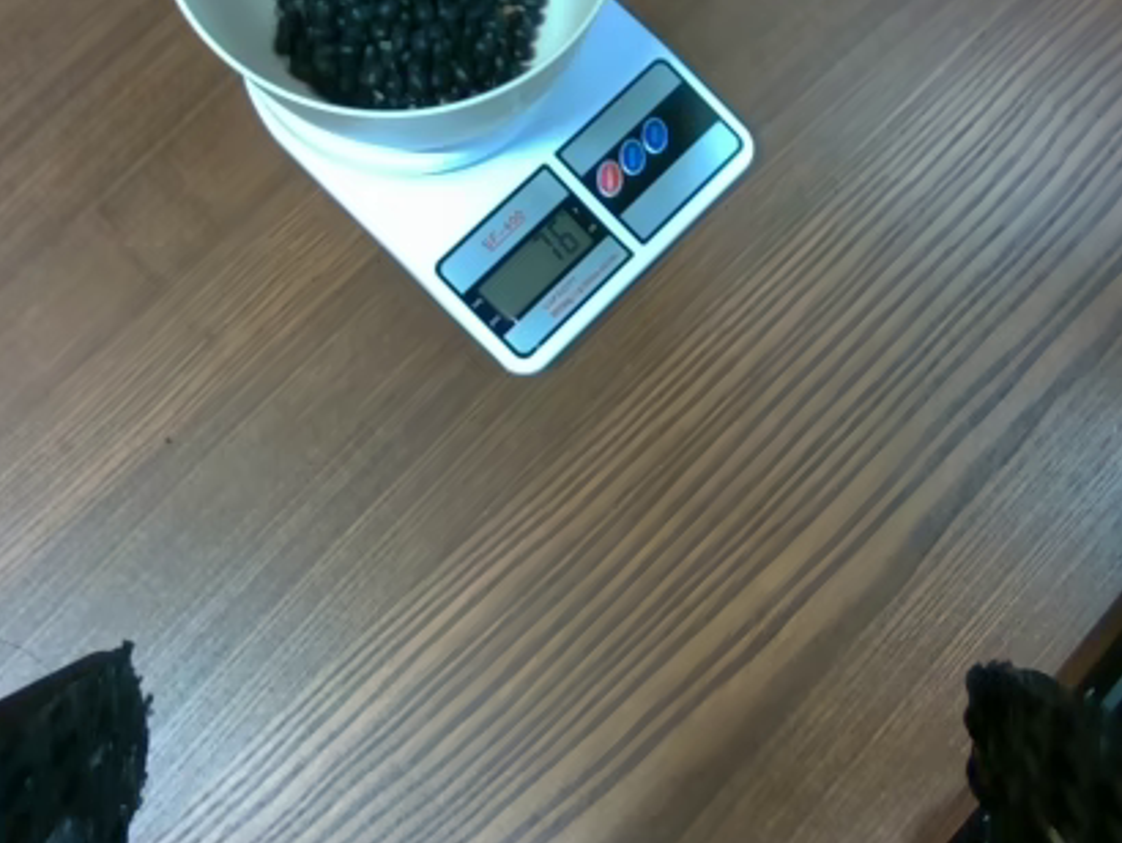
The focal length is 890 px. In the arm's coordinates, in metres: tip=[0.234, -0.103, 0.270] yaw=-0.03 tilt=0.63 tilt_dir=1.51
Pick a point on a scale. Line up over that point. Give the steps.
Scale: pixel (529, 223)
Going straight down, the gripper lands at: (561, 589)
Gap right in the image ≈ -0.016 m
Gap up in the image ≈ 0.152 m
Image right, in the arm's axes = (cos(yaw), sin(yaw)) = (cos(-0.03), sin(-0.03)) = (1.000, -0.030)
Image up, in the arm's axes = (-sin(yaw), cos(yaw)) = (0.030, 1.000)
Move = gap right * image right + gap up * image up = -0.016 * (1.000, -0.030) + 0.152 * (0.030, 1.000) = (-0.011, 0.152) m
New position = tip + move = (0.234, -0.103) + (-0.011, 0.152) = (0.223, 0.049) m
Distance to move = sqrt((-0.011)^2 + 0.152^2) = 0.152 m
Lined up before moving (within 0.02 m)? 0.152 >= 0.02, so no
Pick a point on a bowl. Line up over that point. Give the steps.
Bowl: pixel (212, 1)
Going straight down, the gripper lands at: (561, 589)
Gap right in the image ≈ -0.129 m
Gap up in the image ≈ 0.210 m
Image right, in the arm's axes = (cos(yaw), sin(yaw)) = (cos(-0.03), sin(-0.03)) = (1.000, -0.030)
Image up, in the arm's axes = (-sin(yaw), cos(yaw)) = (0.030, 1.000)
Move = gap right * image right + gap up * image up = -0.129 * (1.000, -0.030) + 0.210 * (0.030, 1.000) = (-0.123, 0.214) m
New position = tip + move = (0.234, -0.103) + (-0.123, 0.214) = (0.111, 0.111) m
Distance to move = sqrt((-0.123)^2 + 0.214^2) = 0.247 m
Lined up before moving (within 0.02 m)? 0.247 >= 0.02, so no
